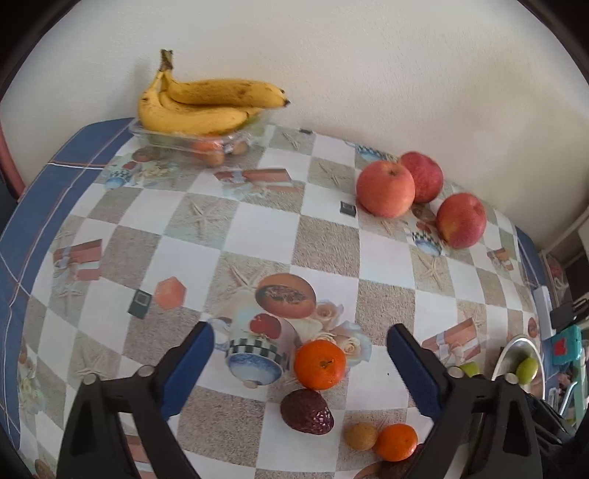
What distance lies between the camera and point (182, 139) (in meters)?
0.203

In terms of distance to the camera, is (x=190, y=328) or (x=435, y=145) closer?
(x=190, y=328)

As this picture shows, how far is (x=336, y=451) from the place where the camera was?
0.443 feet

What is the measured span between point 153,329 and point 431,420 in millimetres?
276

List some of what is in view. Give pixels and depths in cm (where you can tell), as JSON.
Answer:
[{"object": "small brown fruit", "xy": [360, 436], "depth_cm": 13.0}, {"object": "orange tangerine", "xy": [320, 363], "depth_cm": 14.4}, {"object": "dark date", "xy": [307, 411], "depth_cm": 12.8}, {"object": "clear dish", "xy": [191, 141]}]

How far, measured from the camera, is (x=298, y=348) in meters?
0.176

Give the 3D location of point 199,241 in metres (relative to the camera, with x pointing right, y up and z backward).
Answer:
(-0.094, 0.017, -0.201)

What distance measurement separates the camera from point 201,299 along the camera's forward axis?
0.178 meters

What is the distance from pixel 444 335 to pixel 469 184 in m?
0.329

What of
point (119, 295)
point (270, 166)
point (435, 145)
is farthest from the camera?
point (435, 145)

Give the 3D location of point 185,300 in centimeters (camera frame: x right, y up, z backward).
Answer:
(-9.6, -3.5, -17.4)

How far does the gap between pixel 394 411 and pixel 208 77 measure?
0.492 meters

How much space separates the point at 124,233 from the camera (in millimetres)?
188

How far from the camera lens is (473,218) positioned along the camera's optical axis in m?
0.224

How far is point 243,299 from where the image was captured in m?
0.186

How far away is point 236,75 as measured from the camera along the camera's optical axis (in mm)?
253

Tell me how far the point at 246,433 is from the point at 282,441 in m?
0.029

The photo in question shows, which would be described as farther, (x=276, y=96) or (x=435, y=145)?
(x=435, y=145)
